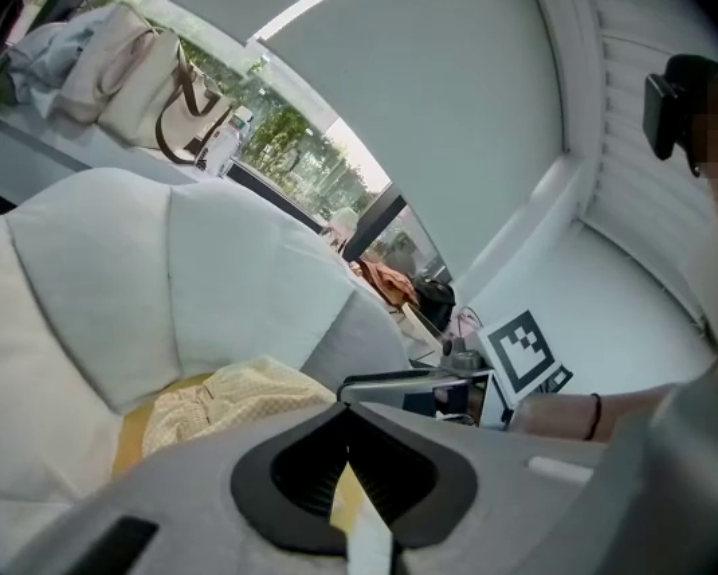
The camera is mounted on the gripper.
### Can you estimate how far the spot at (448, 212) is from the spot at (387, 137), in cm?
approx. 57.2cm

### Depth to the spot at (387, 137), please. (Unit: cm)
approx. 68.7cm

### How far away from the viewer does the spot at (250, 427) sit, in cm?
approx. 6.5cm

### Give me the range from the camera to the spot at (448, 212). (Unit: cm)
approx. 107.4cm

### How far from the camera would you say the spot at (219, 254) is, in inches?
approx. 12.2in

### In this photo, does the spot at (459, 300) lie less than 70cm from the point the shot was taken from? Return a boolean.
false

